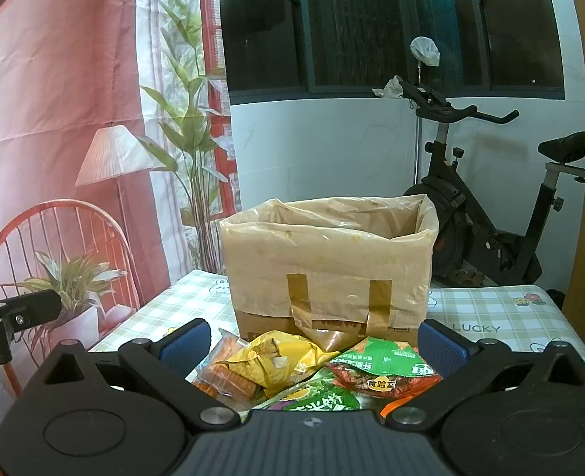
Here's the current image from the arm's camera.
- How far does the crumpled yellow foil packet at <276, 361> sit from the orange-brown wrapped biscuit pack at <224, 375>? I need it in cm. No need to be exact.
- That's roughly 10 centimetres.
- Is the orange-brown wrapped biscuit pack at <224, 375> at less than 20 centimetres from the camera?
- No
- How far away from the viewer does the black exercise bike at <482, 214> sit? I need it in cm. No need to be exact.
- Estimated at 122 centimetres.
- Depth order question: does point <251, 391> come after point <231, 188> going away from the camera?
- No
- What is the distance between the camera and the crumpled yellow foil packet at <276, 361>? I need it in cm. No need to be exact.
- Roughly 36 centimetres.
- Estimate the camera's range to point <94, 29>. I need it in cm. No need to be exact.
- That's 53 centimetres.
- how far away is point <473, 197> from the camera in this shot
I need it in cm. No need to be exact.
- It's 126 centimetres away.
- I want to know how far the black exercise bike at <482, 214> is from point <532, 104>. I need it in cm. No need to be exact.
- Roughly 57 centimetres in a straight line.
